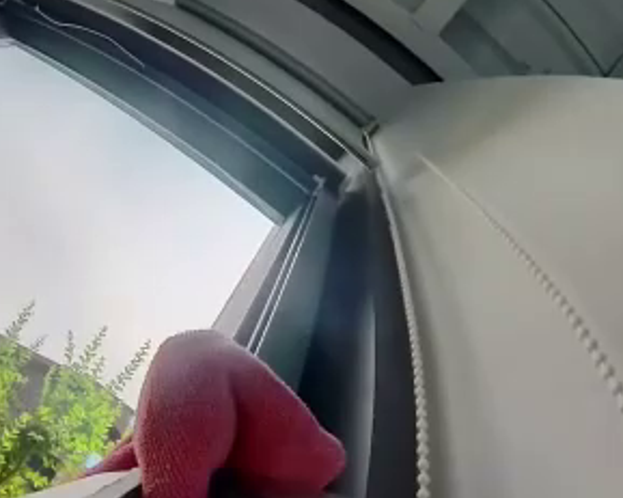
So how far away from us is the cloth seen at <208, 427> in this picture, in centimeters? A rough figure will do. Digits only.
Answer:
8
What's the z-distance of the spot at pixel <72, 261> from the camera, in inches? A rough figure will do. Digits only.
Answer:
83
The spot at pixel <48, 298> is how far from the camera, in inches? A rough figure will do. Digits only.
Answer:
76
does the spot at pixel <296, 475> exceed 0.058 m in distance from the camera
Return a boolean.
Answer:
true
